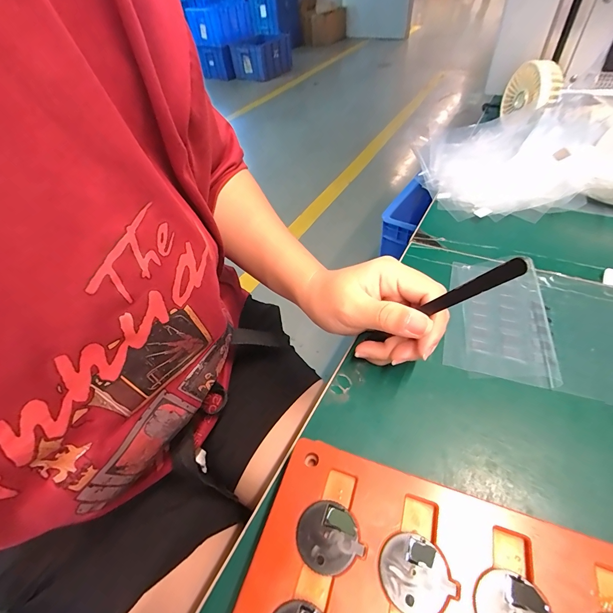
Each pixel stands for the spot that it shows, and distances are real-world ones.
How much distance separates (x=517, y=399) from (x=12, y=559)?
413mm

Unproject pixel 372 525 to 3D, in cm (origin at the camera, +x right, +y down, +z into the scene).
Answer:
(3.2, 10.6, 15.4)

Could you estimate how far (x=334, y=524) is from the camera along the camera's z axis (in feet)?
0.51

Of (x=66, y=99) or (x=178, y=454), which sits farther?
(x=178, y=454)

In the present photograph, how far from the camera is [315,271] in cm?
25.6

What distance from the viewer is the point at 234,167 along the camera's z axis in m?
0.30

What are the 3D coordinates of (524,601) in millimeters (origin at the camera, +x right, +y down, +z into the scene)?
(91, 123, 134)

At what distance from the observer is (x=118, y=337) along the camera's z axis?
0.18 metres

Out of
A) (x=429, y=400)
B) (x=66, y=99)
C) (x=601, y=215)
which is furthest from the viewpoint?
(x=601, y=215)

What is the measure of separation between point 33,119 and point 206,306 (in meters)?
0.12

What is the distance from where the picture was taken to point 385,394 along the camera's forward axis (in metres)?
0.22

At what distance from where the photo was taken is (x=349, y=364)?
0.790ft

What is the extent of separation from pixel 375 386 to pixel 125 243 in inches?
7.05

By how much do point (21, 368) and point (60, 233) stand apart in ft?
0.22

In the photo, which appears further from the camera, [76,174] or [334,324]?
[334,324]

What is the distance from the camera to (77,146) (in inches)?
5.46

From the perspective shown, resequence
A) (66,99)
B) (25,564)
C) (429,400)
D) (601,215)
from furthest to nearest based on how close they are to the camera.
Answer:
(601,215) → (25,564) → (429,400) → (66,99)

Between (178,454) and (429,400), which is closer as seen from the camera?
(429,400)

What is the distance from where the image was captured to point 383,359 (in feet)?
0.72

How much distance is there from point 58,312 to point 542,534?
0.25 meters

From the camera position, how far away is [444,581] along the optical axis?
13.9cm

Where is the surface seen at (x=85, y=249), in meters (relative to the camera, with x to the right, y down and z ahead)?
(-0.105, -0.027, 0.152)

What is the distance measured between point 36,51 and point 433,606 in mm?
272
